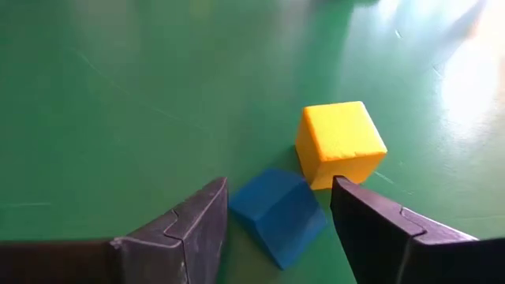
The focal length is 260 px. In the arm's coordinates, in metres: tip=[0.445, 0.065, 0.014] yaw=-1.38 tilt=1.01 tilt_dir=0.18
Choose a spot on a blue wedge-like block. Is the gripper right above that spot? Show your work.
Blue wedge-like block: pixel (276, 213)
Where the gripper would land: (284, 186)
Offset right in the picture ≈ -0.004 m
Offset up in the picture ≈ -0.012 m
Picture right, in the arm's axes = (cos(yaw), sin(yaw)) = (cos(-1.38), sin(-1.38)) = (0.190, -0.982)
Picture up, in the arm's axes = (-sin(yaw), cos(yaw)) = (0.982, 0.190)
Move = offset right × picture right + offset up × picture up = -0.004 × (0.190, -0.982) + (-0.012) × (0.982, 0.190) = (-0.013, 0.002) m
Goal = tip + move = (0.445, 0.065) + (-0.013, 0.002) = (0.432, 0.067) m
Length of the move = √((-0.013)² + 0.002²) = 0.013 m
Lined up (within 0.02 m)? 0.013 < 0.02, so yes
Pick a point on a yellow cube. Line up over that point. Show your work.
Yellow cube: pixel (341, 140)
Where the gripper would land: (284, 186)
Offset right in the picture ≈ 0.023 m
Offset up in the picture ≈ 0.013 m
Picture right, in the arm's axes = (cos(yaw), sin(yaw)) = (cos(-1.38), sin(-1.38)) = (0.190, -0.982)
Picture up, in the arm's axes = (-sin(yaw), cos(yaw)) = (0.982, 0.190)
Move = offset right × picture right + offset up × picture up = 0.023 × (0.190, -0.982) + 0.013 × (0.982, 0.190) = (0.017, -0.020) m
Goal = tip + move = (0.445, 0.065) + (0.017, -0.020) = (0.462, 0.045) m
Length of the move = √(0.017² + (-0.020)²) = 0.026 m
Lined up already (within 0.02 m)? 0.026 ≥ 0.02, so no
